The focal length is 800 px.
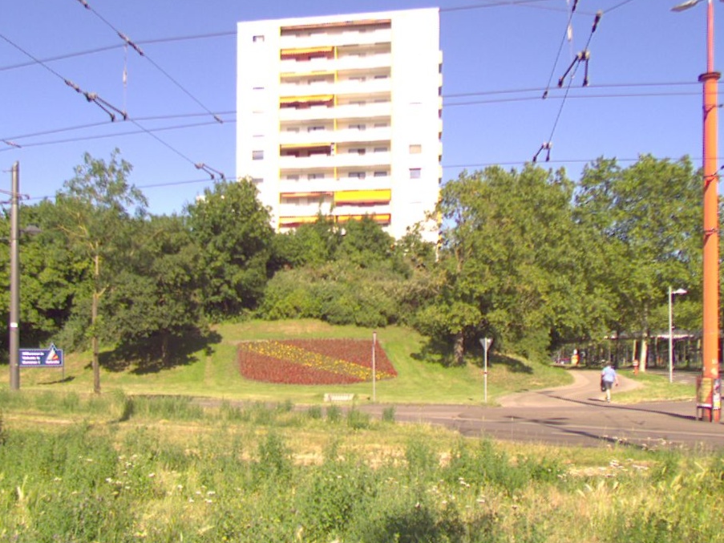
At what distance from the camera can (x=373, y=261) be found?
61.4m

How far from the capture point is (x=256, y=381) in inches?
1680

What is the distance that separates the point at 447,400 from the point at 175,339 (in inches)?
860

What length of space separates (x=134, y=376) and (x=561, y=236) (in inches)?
1982

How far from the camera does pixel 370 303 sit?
5346cm

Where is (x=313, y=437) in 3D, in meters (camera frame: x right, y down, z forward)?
(-0.98, 3.26, 15.89)

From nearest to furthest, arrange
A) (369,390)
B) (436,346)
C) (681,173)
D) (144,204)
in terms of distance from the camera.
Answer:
(144,204), (369,390), (436,346), (681,173)

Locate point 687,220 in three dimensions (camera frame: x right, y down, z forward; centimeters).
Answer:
(2756, -402, 7211)

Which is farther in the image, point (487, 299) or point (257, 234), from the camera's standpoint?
point (257, 234)

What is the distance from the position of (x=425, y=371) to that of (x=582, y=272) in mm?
30515

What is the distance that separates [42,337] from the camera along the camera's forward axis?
53.7 metres

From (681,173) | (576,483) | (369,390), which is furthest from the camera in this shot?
(681,173)

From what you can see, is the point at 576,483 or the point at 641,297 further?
the point at 641,297

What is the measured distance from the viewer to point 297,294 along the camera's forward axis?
178 feet

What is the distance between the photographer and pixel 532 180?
7621 centimetres

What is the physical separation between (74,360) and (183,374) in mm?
10650

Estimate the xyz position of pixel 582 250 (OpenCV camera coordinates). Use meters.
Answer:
(18.68, -1.57, 71.22)

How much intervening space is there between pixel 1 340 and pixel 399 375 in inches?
1242

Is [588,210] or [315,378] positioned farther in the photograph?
[588,210]

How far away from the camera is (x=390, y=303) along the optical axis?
53738 millimetres

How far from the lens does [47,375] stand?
161 ft

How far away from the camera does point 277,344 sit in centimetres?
5015

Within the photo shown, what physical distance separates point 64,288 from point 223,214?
12.5m
